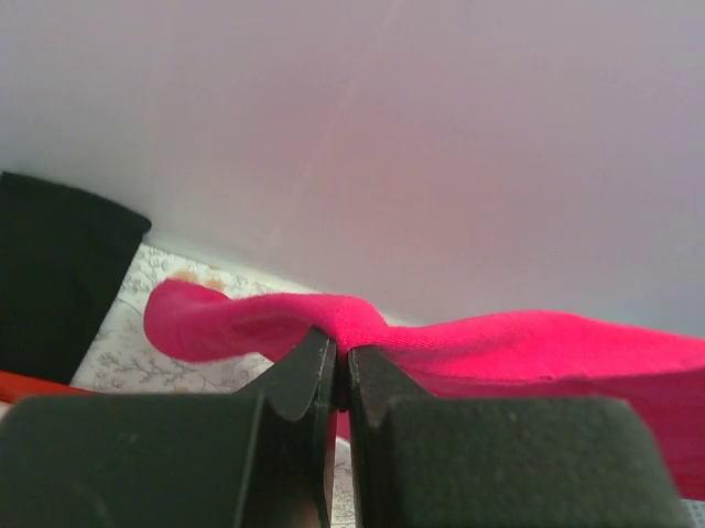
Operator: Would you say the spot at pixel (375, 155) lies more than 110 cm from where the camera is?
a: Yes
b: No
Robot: b: No
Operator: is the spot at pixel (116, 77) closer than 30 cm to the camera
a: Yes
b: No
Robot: b: No
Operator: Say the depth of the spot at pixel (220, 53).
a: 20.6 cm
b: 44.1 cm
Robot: b: 44.1 cm
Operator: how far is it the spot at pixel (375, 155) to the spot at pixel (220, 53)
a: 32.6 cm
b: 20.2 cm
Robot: b: 20.2 cm
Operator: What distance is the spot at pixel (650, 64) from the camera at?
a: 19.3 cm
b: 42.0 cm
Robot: b: 42.0 cm
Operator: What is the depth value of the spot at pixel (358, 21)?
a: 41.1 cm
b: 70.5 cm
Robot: a: 41.1 cm
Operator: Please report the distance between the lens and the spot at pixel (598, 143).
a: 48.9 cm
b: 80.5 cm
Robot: a: 48.9 cm
